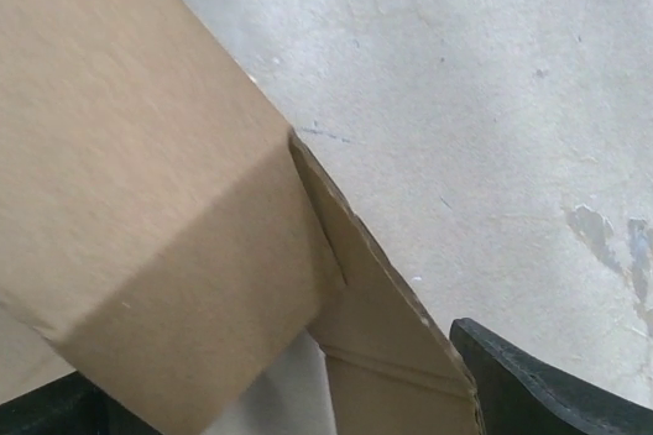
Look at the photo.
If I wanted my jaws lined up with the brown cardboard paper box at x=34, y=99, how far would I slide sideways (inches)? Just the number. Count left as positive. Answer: +1.5
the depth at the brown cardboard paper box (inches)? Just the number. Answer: 2.9
